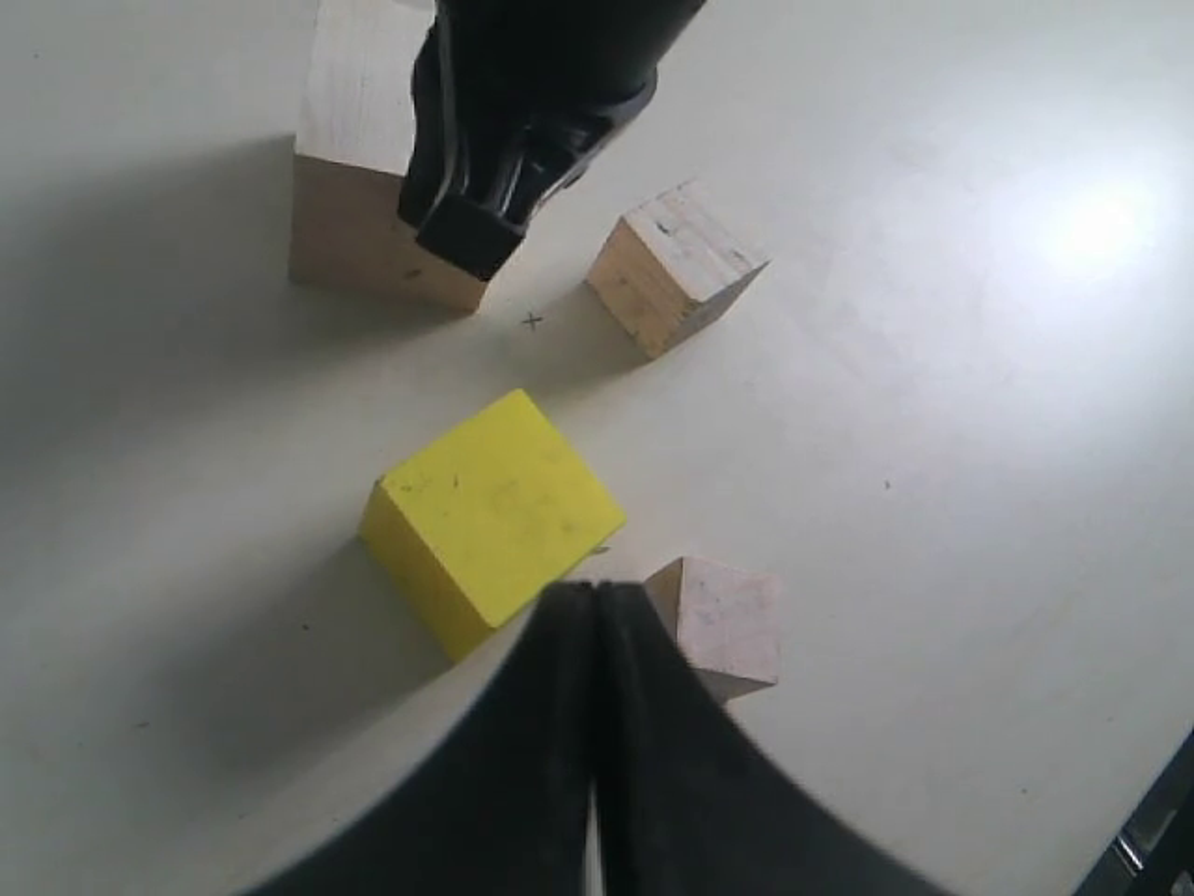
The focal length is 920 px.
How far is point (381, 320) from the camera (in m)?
0.38
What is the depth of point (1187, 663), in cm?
43.7
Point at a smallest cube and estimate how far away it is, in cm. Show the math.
Position in the image: (715, 607)
Edge pixels: (698, 559), (762, 687)
Apparent size = sqrt((762 - 698)^2 + (687 - 559)^2) = 143 px
Real size ≈ 4.9 cm
Distance = focal length * real size / apparent size = 920 * 4.9 / 143 = 31.5 cm
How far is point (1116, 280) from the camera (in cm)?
54.5
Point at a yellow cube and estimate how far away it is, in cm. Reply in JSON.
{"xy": [474, 523], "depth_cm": 28.9}
